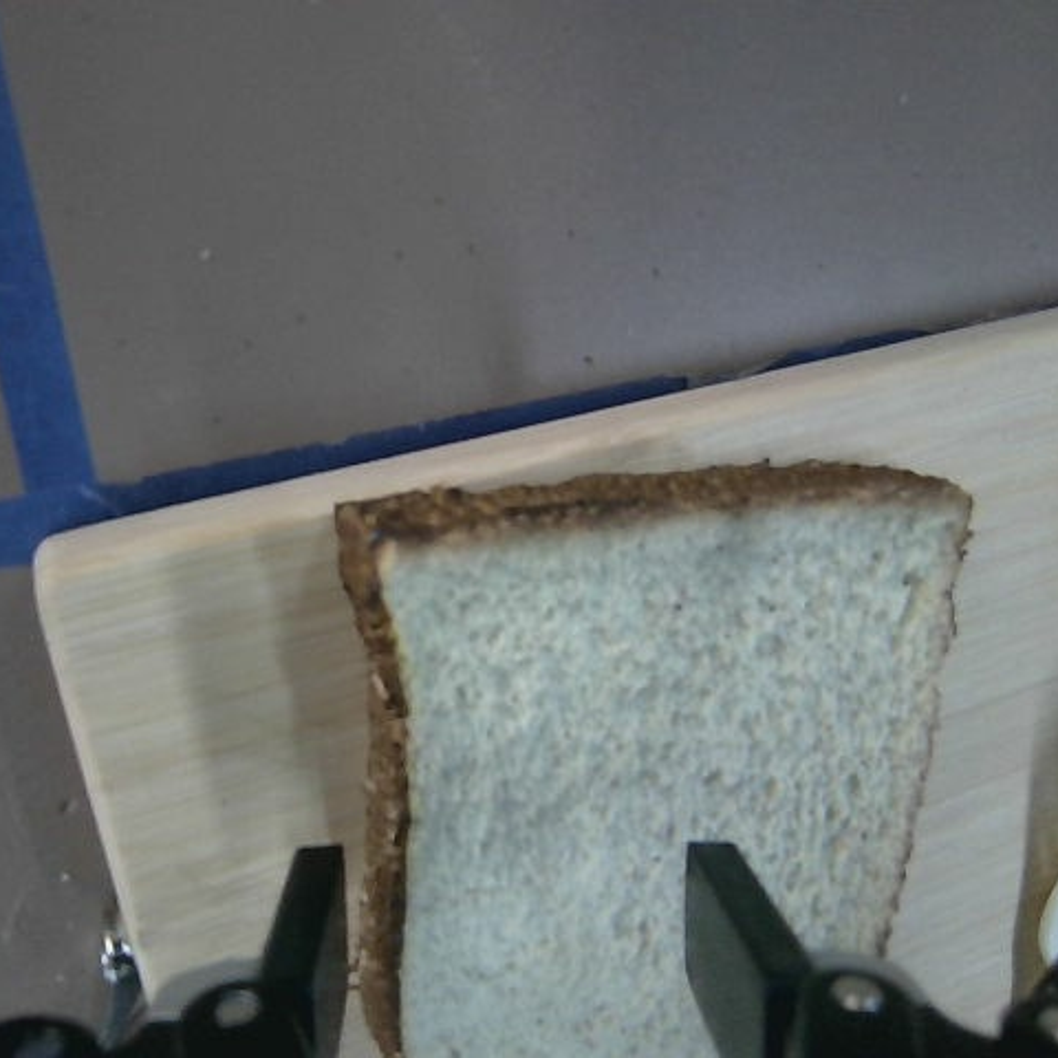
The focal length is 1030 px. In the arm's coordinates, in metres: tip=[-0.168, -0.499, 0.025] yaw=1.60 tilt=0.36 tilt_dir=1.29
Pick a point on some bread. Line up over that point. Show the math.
Bread: pixel (627, 666)
Spot straight below the gripper: (511, 894)
Gap right in the image ≈ 0.019 m
Gap up in the image ≈ 0.035 m
Image right, in the arm's axes = (cos(yaw), sin(yaw)) = (cos(1.60), sin(1.60)) = (-0.029, 1.000)
Image up, in the arm's axes = (-sin(yaw), cos(yaw)) = (-1.000, -0.029)
Move = gap right × image right + gap up × image up = 0.019 × (-0.029, 1.000) + 0.035 × (-1.000, -0.029) = (-0.036, 0.018) m
New position = tip + move = (-0.168, -0.499) + (-0.036, 0.018) = (-0.204, -0.481) m
Distance to move = √((-0.036)² + 0.018²) = 0.040 m
Lined up before moving (within 0.02 m)? 0.040 ≥ 0.02, so no
